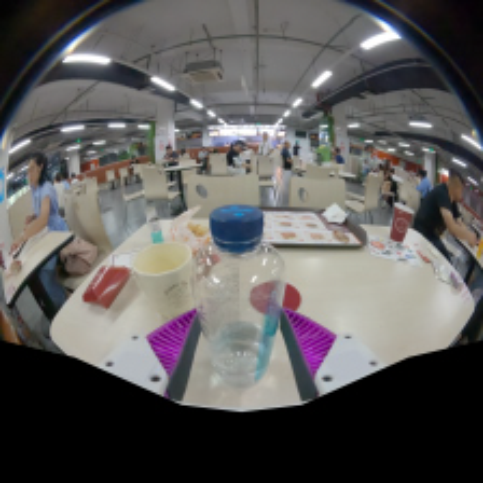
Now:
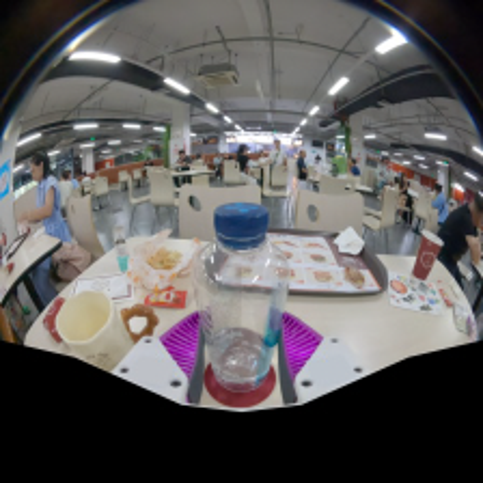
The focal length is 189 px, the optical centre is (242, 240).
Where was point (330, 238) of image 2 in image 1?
[319, 212]
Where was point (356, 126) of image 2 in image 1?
[339, 115]
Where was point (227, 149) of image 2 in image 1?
[211, 143]
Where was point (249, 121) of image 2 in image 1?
[232, 115]
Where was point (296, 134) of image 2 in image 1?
[279, 126]
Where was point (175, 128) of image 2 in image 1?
[160, 125]
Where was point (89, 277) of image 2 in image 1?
[122, 253]
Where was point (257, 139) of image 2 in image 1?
[240, 131]
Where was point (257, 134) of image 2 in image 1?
[240, 127]
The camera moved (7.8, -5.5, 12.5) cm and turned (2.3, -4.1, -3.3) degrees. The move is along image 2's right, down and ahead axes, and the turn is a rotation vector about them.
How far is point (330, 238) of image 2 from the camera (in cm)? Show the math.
Match in image 1: (319, 212)
Lens distortion: too large to triangulate
Depth by eye ≈ 54.9 cm
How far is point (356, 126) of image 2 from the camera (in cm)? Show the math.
Match in image 1: (339, 115)
Lens distortion: too large to triangulate
Depth by eye ≈ 476.1 cm
